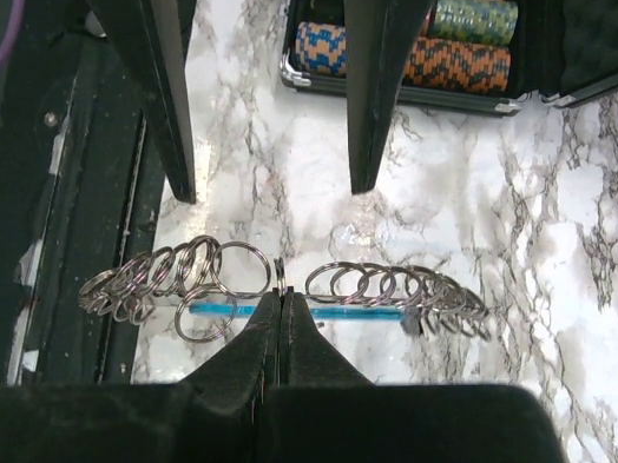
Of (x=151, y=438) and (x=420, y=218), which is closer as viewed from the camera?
(x=151, y=438)

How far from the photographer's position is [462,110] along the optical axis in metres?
0.402

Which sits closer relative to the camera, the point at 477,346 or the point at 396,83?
the point at 396,83

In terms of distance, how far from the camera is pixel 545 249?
15.39 inches

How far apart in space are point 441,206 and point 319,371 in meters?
0.334

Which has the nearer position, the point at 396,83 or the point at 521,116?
the point at 396,83

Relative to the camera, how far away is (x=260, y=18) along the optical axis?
0.430 metres

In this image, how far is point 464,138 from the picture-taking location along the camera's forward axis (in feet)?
1.344

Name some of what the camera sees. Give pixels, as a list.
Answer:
- keyring (281, 275)

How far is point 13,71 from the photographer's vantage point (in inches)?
16.21

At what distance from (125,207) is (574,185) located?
38.8 cm

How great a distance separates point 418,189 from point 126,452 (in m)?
0.387

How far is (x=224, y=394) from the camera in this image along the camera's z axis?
7.3 cm

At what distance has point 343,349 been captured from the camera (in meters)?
0.371

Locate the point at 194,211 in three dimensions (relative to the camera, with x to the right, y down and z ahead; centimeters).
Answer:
(-9.7, -1.7, 39.2)

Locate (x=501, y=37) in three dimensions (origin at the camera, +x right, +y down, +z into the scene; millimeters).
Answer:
(160, -161, 386)

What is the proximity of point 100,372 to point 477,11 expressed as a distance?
426 mm

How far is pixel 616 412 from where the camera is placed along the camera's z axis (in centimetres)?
36.5
